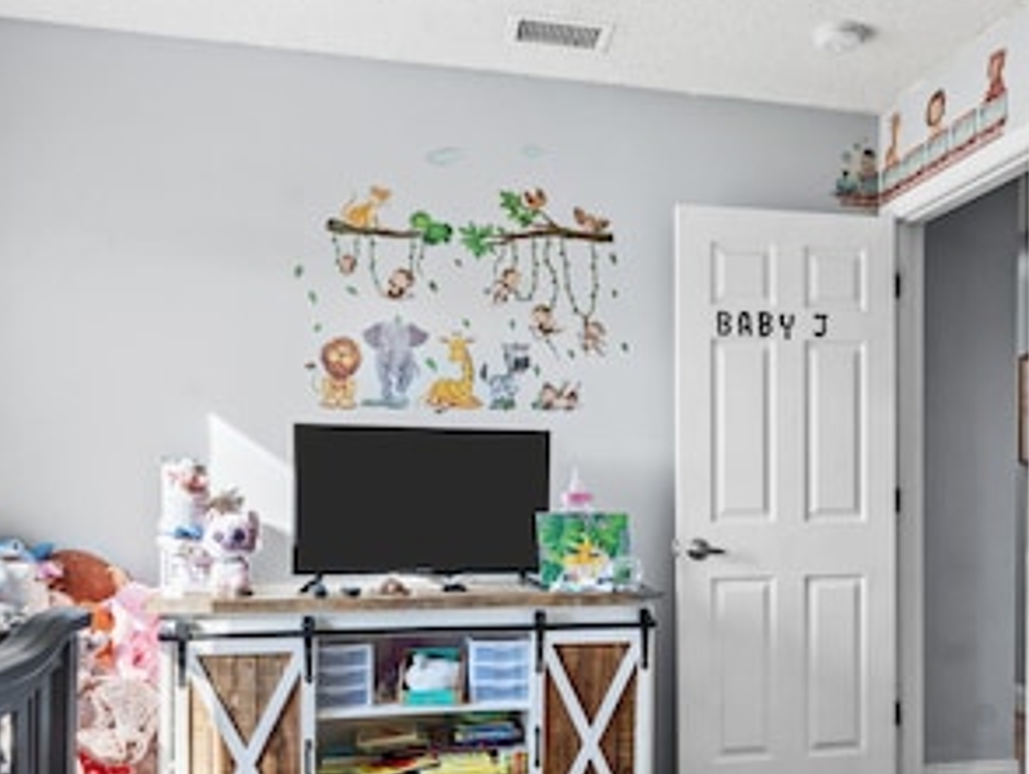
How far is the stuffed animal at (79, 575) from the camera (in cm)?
300.0
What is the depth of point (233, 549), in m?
2.927
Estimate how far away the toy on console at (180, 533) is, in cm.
295.9
